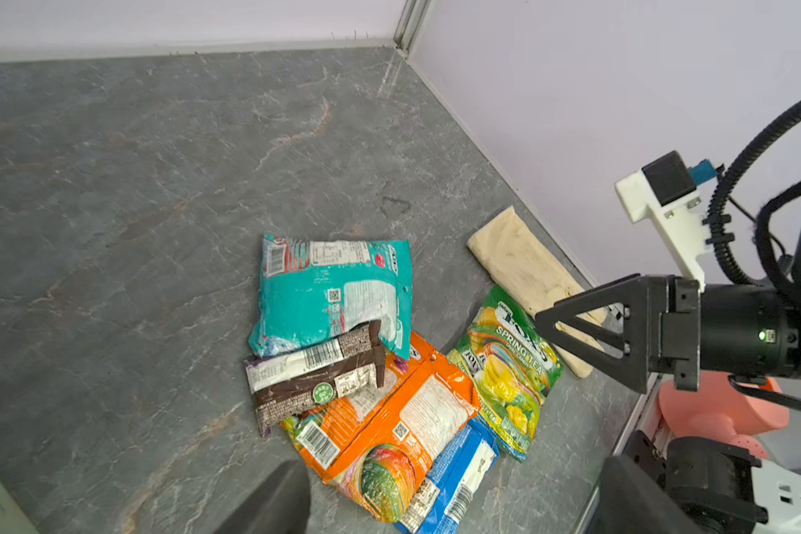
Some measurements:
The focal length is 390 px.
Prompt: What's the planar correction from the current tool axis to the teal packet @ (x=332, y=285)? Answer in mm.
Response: Left 110 mm, down 103 mm.

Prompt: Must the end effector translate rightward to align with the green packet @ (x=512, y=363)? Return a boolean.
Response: True

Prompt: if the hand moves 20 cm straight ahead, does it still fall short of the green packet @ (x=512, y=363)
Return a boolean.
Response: True

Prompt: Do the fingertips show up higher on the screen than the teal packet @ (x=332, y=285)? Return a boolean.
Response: False.

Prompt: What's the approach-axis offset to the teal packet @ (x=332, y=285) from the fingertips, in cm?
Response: About 27.2 cm.

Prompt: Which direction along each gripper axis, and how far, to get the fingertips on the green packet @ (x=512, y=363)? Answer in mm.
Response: Right 78 mm, down 210 mm, forward 287 mm.

